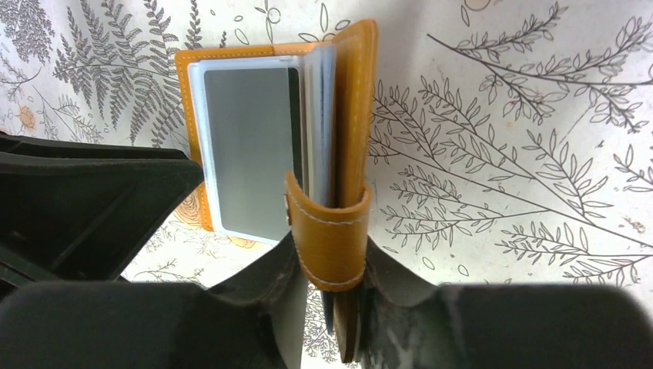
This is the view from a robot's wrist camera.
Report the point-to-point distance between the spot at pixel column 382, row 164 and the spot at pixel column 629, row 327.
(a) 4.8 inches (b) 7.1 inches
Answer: (a)
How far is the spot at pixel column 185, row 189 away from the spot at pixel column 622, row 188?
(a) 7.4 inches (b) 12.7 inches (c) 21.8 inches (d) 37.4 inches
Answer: (a)
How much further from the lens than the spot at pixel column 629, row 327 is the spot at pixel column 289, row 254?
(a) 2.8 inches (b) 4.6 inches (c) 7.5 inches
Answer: (a)
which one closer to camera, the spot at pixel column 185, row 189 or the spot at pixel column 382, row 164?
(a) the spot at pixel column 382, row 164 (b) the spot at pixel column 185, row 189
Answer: (a)
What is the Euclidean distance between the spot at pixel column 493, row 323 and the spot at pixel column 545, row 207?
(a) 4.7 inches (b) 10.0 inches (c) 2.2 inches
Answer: (a)
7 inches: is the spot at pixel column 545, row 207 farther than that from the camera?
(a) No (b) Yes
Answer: (a)
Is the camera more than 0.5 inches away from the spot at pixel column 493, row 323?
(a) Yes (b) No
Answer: (a)
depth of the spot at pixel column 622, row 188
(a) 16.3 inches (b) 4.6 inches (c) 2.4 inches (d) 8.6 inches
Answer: (b)
